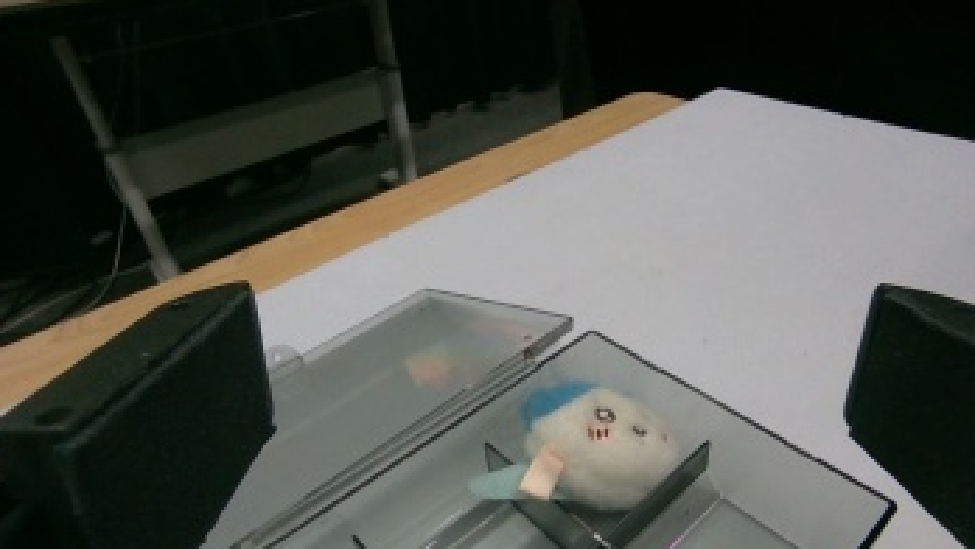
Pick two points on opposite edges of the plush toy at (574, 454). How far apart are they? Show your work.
True size ≈ 4.3 cm
Edges: (570, 500), (581, 385)
Apparent size = √((581 − 570)² + (500 − 385)²) = 116 px
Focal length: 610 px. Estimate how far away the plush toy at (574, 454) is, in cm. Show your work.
Depth = focal length × true size / apparent size = 610 × 4.3 / 116 = 22.6 cm
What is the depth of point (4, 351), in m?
0.375
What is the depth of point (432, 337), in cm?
32.0
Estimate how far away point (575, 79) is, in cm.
154.6
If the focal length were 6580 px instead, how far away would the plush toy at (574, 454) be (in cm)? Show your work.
Depth = focal length × true size / apparent size = 6580 × 4.3 / 116 = 243.9 cm
